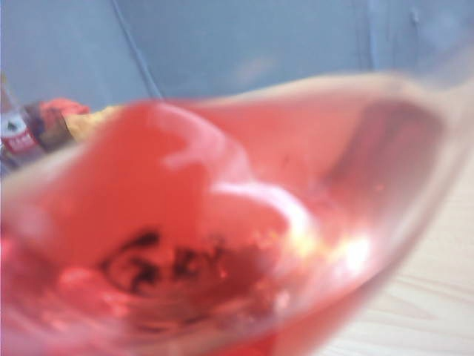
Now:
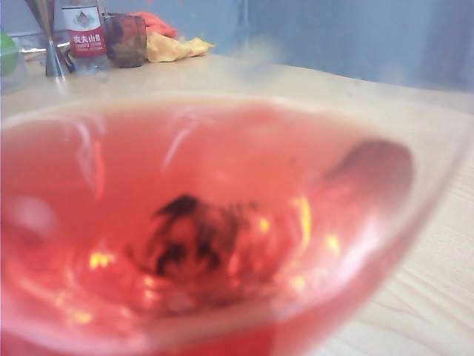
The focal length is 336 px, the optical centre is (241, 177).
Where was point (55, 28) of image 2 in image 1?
out of view
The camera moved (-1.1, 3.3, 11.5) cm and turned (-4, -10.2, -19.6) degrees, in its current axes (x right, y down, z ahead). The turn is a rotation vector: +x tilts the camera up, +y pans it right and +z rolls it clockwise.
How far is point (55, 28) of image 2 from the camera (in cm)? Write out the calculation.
In image 1: out of view, so can't triangulate
Estimated depth ~ 60.0 cm
